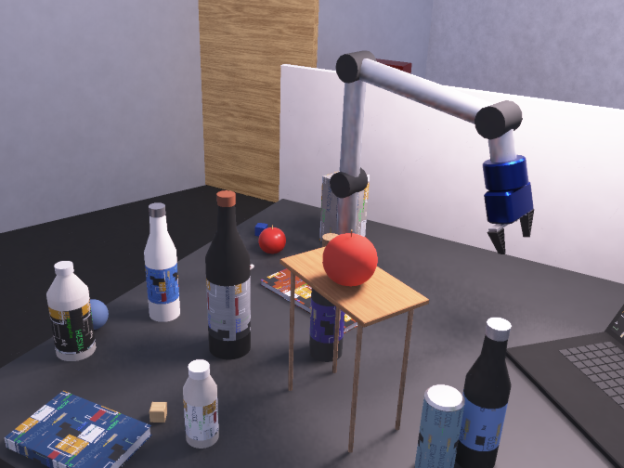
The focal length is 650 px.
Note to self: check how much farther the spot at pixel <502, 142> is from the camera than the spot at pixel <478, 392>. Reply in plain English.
Just about 23.6cm.
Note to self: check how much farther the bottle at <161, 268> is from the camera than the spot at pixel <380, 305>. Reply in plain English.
Just about 32.1cm.
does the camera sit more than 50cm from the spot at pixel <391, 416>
yes
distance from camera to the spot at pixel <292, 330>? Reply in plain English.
Its depth is about 102.4cm.
